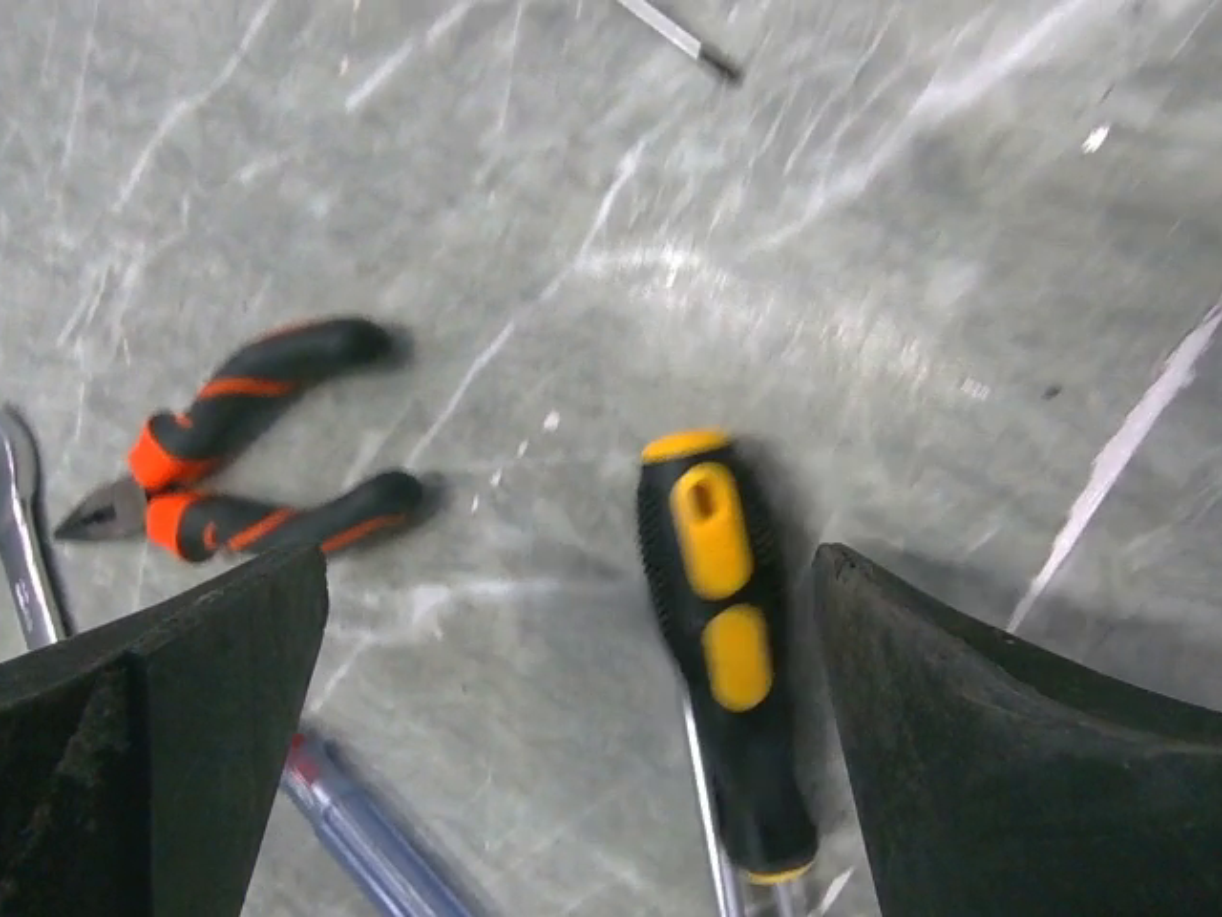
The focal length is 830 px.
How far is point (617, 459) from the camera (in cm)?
18.1
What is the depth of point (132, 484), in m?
0.248
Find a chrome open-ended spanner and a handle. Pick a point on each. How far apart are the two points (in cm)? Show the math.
Chrome open-ended spanner: at (0, 486), depth ≈ 29.8 cm
Handle: at (709, 545), depth ≈ 14.6 cm
Offset across the image ≈ 23.6 cm
Depth offset = 29.8 - 14.6 = 15.2 cm
Straight-line distance = sqrt(offset across the image^2 + depth offset^2) = sqrt(23.6^2 + 15.2^2) = 28.1 cm
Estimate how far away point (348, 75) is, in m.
0.214
